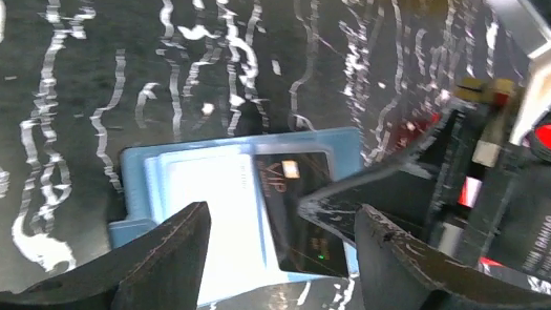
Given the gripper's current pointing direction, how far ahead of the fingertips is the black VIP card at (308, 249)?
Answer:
46 millimeters more.
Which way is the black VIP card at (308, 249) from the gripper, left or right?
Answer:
From what I can see, right.
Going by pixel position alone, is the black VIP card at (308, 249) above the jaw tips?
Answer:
No.
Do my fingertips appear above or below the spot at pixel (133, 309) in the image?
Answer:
The fingertips appear above the spot at pixel (133, 309) in the image.
